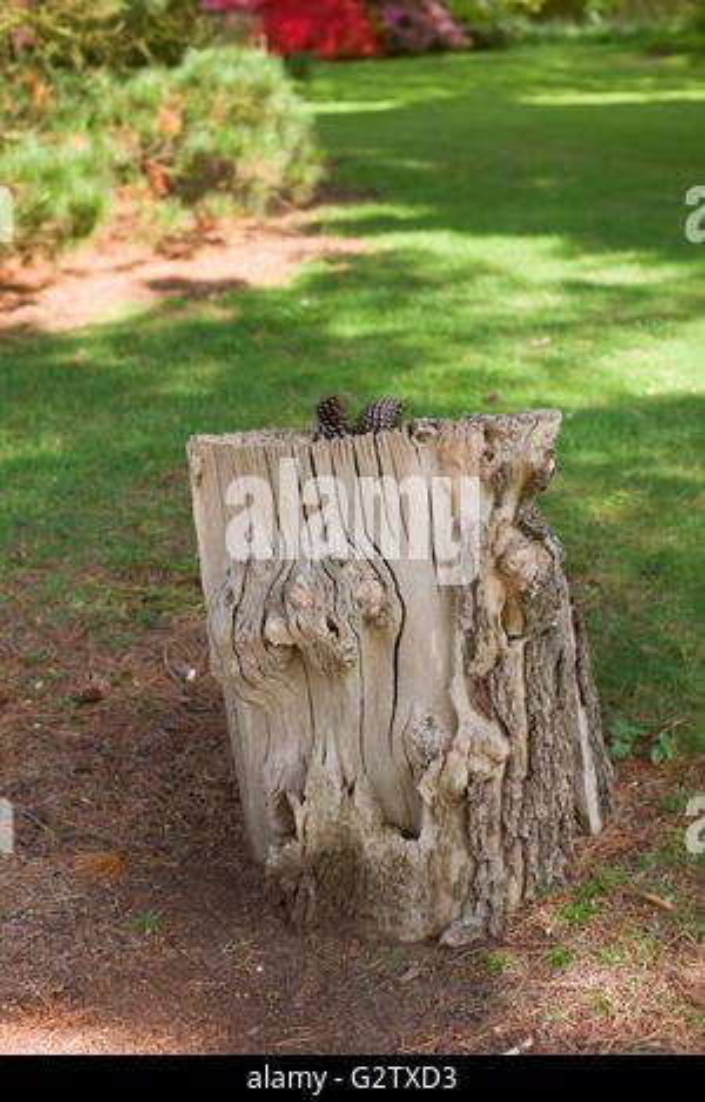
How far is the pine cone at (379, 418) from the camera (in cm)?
309.4
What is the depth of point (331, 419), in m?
3.152
